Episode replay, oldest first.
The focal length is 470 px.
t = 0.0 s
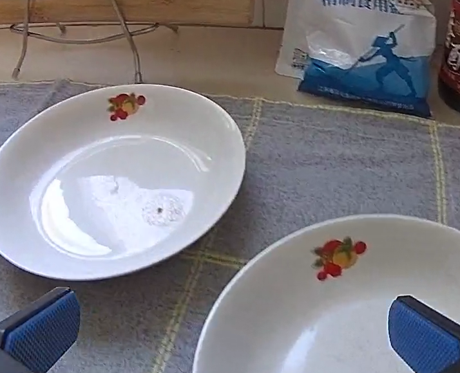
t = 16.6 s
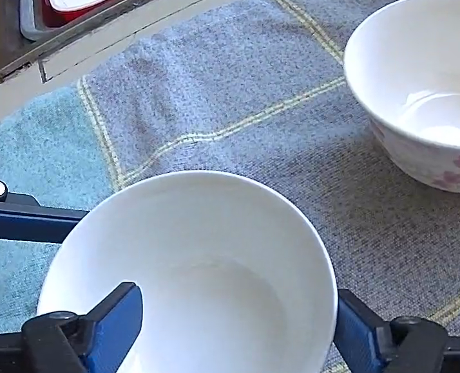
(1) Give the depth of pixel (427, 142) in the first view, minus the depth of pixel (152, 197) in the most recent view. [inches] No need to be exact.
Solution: 7 inches
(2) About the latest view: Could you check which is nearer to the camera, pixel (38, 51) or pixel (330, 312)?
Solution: pixel (330, 312)
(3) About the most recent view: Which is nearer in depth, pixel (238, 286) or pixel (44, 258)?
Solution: pixel (238, 286)
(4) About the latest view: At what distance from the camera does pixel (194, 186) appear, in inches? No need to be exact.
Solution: about 7 inches
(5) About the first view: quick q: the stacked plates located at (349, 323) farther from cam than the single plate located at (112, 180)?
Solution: nope
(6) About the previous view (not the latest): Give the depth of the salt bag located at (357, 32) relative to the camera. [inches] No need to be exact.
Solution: about 14 inches
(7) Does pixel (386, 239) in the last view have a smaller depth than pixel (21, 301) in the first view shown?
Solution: yep
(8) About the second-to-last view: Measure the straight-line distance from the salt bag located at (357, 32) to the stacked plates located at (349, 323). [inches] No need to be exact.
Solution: about 9 inches
